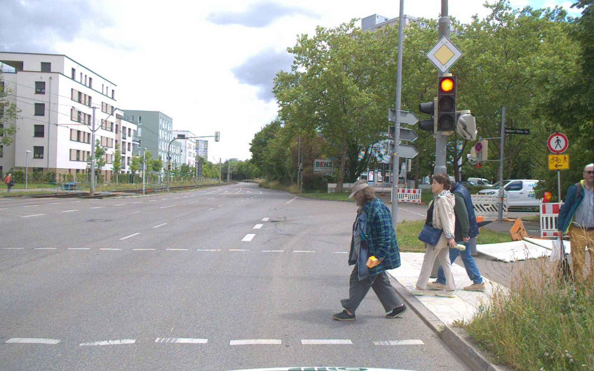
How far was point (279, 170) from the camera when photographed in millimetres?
74373

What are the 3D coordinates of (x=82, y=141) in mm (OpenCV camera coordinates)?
(-34693, -6269, 79136)

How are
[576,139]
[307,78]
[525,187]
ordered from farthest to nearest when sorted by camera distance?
[307,78] > [525,187] > [576,139]

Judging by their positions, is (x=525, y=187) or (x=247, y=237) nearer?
(x=247, y=237)

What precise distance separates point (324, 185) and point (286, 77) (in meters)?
14.2

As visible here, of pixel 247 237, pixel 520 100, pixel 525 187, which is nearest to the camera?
pixel 247 237

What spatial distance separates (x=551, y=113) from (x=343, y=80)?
84.9ft

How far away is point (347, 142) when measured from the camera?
55.1 meters

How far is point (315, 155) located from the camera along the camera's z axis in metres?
59.2

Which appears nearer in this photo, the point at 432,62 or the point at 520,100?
the point at 432,62

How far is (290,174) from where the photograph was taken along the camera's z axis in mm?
62694

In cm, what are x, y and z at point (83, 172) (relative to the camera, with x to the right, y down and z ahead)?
(-3490, -148, 7965)

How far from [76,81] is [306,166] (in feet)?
134

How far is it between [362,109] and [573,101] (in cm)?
2556

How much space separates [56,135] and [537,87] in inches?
2615

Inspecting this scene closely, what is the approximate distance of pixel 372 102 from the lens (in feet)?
153

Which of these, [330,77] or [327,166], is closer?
[330,77]

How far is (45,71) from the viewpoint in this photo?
71612 mm

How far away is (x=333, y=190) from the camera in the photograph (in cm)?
4948

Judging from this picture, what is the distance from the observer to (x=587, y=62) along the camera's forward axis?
1619 centimetres

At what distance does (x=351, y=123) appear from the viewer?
4357cm

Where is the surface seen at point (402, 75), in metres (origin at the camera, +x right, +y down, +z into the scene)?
(2.80, -2.85, 13.99)

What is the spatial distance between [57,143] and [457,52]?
7247 cm
